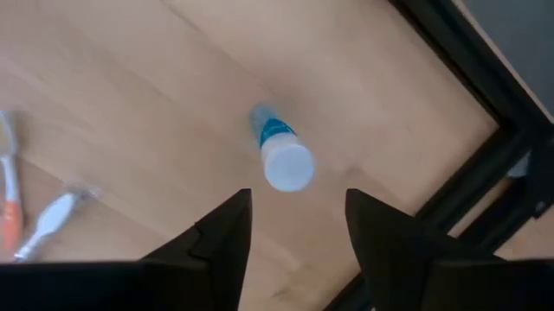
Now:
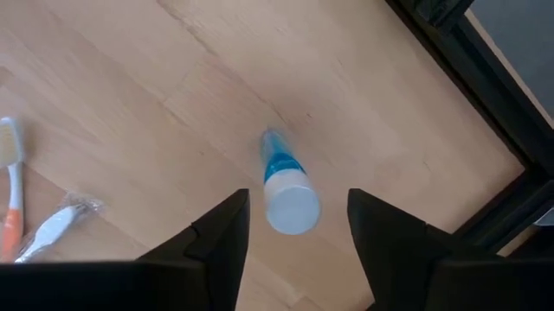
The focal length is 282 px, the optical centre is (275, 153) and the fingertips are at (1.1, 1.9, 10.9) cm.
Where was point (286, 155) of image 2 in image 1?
[278, 120]
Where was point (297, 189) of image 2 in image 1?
[291, 147]
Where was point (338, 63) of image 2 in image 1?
[320, 34]
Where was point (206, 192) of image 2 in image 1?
[203, 170]
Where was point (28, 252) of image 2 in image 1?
[31, 241]
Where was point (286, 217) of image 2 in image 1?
[283, 174]
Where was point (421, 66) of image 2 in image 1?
[400, 34]
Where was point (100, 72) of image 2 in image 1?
[91, 60]
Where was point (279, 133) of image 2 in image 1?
[269, 107]
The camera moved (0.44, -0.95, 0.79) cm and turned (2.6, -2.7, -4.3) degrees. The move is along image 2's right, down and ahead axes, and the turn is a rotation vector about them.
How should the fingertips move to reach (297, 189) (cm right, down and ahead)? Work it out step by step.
In image 1: (291, 147)
Lens distortion: small
With the camera's turn undone = (291, 147) rotated by (-2.6, 2.7, 4.3) degrees = (304, 162)
Shift in y = 162 - 189 = -27 px
Pixels from centre = 162 - 153 = 9 px
Depth = (focal length × move down - pixels from centre × move ahead) / shift = (282 × (-0.95) - 9 × 0.79) / (-27) = (-267.9 - 7.11) / (-27) = -275.01 / (-27) = 10.2 cm
Right of the camera = (x - centre x) × depth / focal length = (297 - 275) × 10.2 / 282 = 0.8 cm
Down from the camera = (y - centre y) × depth / focal length = (189 - 153) × 10.2 / 282 = 1.3 cm
Offset = (right, down, depth) - fingertips = (0.8, 1.3, 10.2) - (1.1, 1.9, 10.9) = (-0.3, -0.6, -0.7) cm
Would closing now pinch that exact spot? yes
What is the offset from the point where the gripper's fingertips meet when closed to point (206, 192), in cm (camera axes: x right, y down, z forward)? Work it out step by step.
In image 1: (203, 170)
Lens distortion: small
With the camera's turn undone = (203, 170) rotated by (-2.6, 2.7, 4.3) degrees = (215, 178)
Shift in y = 178 - 192 = -14 px
Pixels from centre = 178 - 153 = 25 px
Depth = (focal length × move down - pixels from centre × move ahead) / shift = (282 × (-0.95) - 25 × 0.79) / (-14) = (-267.9 - 19.75) / (-14) = -287.65 / (-14) = 20.5 cm
Right of the camera = (x - centre x) × depth / focal length = (206 - 275) × 20.5 / 282 = -5.0 cm
Down from the camera = (y - centre y) × depth / focal length = (192 - 153) × 20.5 / 282 = 2.8 cm
Offset = (right, down, depth) - fingertips = (-5.0, 2.8, 20.5) - (1.1, 1.9, 10.9) = (-6.1, 0.9, 9.6) cm
Would closing now pinch that exact spot? no
